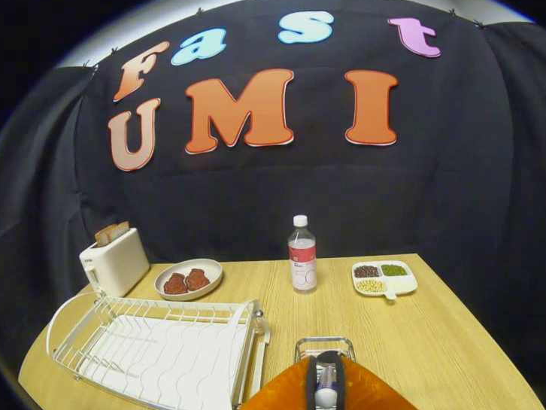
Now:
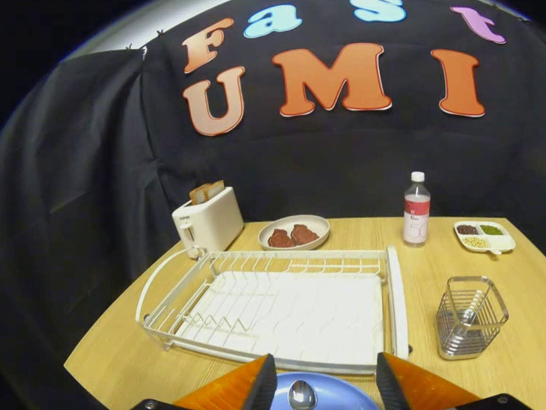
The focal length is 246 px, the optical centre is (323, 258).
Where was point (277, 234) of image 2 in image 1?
[174, 278]
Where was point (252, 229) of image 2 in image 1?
[156, 272]
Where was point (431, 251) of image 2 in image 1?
[320, 297]
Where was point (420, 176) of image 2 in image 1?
[303, 220]
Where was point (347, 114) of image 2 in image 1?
[249, 150]
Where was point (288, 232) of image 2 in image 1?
[184, 276]
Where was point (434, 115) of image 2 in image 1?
[339, 146]
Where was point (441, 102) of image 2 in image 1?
[348, 132]
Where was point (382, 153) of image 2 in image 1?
[281, 190]
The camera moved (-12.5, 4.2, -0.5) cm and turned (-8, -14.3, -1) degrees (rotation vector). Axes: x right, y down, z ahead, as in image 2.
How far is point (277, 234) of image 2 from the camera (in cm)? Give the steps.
Match in image 1: (174, 278)
Lens distortion: too large to triangulate
Estimated depth ≈ 65.6 cm
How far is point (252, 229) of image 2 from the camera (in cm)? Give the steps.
Match in image 1: (156, 272)
Lens distortion: too large to triangulate
Estimated depth ≈ 73.7 cm
